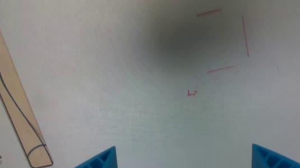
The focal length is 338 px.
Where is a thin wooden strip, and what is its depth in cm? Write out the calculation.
Pixel: (19, 111)
Edge pixels: (5, 106), (27, 97)
Span in pixels = √((27 − 5)² + (106 − 97)²) = 24 px
Actual span ≈ 3.4 cm
Distance = focal length × actual span / span in pixels = 338 × 3.4 / 24 = 47.9 cm
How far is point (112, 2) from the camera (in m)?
0.403
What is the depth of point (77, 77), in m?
0.444
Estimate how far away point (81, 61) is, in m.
0.433
